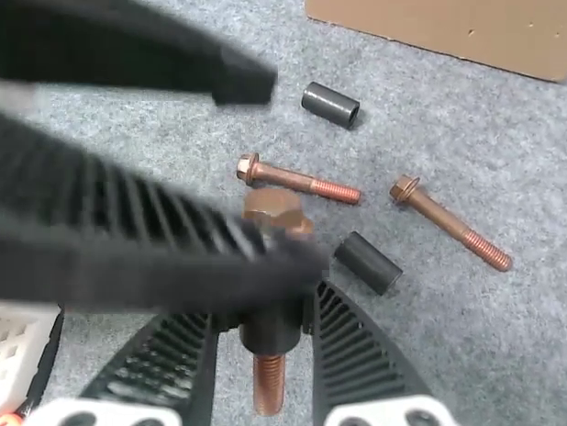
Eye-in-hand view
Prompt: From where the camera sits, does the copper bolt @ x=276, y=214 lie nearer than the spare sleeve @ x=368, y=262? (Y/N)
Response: Y

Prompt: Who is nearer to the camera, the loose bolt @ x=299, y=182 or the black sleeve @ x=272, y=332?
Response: The black sleeve.

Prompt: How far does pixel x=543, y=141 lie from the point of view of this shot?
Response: The depth is 25.6 cm.

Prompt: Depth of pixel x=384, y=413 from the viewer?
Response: Around 7.3 cm.

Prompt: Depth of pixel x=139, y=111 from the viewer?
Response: It's 28.5 cm away.

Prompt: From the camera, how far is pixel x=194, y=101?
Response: Around 28.6 cm.

